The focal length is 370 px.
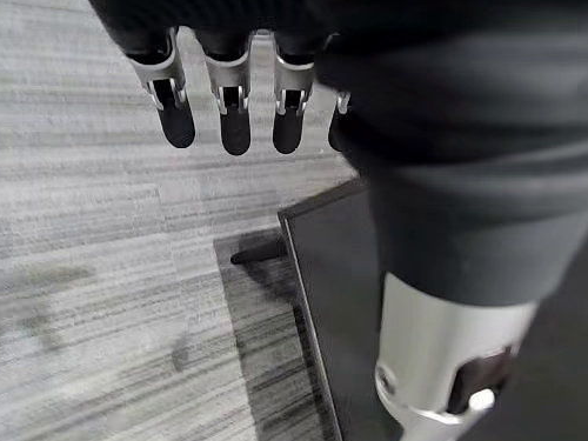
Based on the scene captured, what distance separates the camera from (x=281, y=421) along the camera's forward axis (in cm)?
67.7

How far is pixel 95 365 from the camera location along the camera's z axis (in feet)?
1.78

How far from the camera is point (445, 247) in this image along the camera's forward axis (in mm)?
70

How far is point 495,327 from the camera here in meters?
0.08

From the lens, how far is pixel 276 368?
0.69 meters

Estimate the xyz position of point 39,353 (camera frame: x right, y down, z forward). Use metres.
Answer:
(-0.361, 0.188, 0.511)

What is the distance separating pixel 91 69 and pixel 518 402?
0.75 meters

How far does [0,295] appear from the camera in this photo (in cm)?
50.4

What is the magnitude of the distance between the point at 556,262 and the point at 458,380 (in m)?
0.04

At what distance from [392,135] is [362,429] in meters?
0.51

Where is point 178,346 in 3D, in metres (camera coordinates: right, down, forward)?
(-0.195, 0.210, 0.609)

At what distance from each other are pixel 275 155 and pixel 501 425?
61.2 centimetres

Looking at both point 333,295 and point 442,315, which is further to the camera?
point 333,295

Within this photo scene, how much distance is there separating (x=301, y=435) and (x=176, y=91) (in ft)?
2.35

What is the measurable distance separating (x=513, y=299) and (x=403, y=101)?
4.5 cm

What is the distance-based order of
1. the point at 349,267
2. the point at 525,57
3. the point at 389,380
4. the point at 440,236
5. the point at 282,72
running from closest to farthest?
the point at 525,57 → the point at 440,236 → the point at 389,380 → the point at 282,72 → the point at 349,267

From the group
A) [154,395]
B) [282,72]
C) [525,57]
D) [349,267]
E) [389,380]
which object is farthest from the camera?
[154,395]

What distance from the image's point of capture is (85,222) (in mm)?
579

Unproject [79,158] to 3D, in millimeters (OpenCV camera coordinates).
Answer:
(-352, -102, 596)

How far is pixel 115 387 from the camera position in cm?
55.0

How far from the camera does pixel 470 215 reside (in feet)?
0.21

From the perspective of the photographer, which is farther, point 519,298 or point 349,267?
point 349,267

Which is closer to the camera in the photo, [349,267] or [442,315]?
[442,315]
